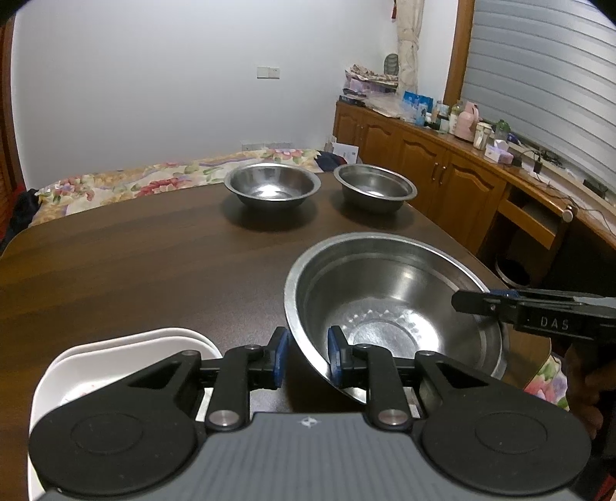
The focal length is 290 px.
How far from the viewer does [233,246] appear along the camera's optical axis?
0.326 meters

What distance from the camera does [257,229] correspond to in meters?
0.359

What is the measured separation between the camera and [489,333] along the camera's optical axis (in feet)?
0.601

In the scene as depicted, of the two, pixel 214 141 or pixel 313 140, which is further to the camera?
pixel 313 140

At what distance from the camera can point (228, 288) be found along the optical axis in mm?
270

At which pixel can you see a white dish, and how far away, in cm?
(115, 358), 17.3 cm

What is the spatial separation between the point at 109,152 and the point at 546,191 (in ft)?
8.664

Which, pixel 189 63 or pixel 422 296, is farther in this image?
pixel 189 63

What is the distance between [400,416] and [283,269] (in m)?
0.250

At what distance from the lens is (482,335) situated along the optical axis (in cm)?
18.8

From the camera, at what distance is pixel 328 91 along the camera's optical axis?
79.46 inches

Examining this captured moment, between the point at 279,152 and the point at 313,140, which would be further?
the point at 313,140

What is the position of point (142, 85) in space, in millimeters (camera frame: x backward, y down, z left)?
(-1403, -1230, 1150)

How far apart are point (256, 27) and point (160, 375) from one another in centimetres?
224.8

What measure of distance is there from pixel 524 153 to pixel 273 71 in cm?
178.0

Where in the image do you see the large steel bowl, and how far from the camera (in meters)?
(393,308), 0.241 meters

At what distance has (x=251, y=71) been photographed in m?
1.687

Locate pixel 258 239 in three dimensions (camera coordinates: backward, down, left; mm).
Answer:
(-341, -33, 63)

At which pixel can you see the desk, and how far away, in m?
(153, 262), 0.285 m

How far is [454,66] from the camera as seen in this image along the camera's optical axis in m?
1.409
